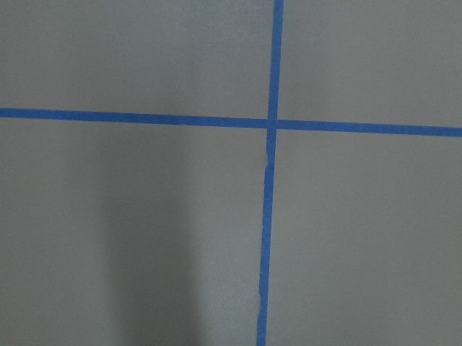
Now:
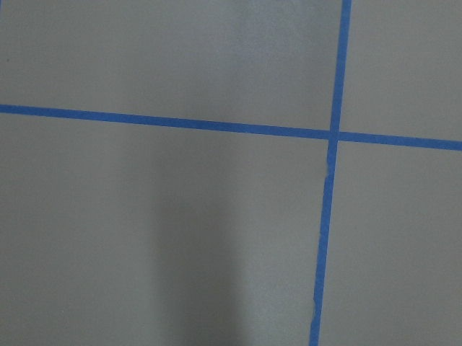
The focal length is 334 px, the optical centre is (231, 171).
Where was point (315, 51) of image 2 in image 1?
[249, 37]
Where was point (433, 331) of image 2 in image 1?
[378, 315]
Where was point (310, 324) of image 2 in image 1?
[257, 317]
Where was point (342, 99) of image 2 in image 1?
[279, 86]
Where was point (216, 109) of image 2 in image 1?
[148, 101]
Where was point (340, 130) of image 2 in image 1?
[278, 118]
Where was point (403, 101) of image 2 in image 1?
[340, 86]
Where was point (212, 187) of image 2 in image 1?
[149, 183]
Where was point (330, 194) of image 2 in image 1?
[272, 184]
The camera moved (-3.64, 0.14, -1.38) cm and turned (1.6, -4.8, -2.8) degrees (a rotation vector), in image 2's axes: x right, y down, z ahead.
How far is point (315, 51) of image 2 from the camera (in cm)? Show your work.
Same point in image 1: (249, 37)
Lens distortion: small
Without the rotation = (249, 37) rotated by (-1.6, 4.8, 2.8) degrees = (283, 48)
Parallax in x = 283 - 315 = -32 px
Pixels from centre = 283 - 231 = 52 px
Depth = (focal length * move right - pixels from centre * move ahead) / parallax = (334 * (-3.64) - 52 * (-1.38)) / (-32) = (-1215.76 - (-71.76)) / (-32) = -1144 / (-32) = 35.8 cm
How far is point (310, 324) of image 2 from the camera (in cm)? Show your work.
Same point in image 1: (257, 317)
Lens distortion: small
Without the rotation = (257, 317) rotated by (-1.6, 4.8, 2.8) degrees = (278, 331)
Parallax in x = 278 - 310 = -32 px
Pixels from centre = 278 - 231 = 47 px
Depth = (focal length * move right - pixels from centre * move ahead) / parallax = (334 * (-3.64) - 47 * (-1.38)) / (-32) = (-1215.76 - (-64.86)) / (-32) = -1150.9 / (-32) = 36.0 cm
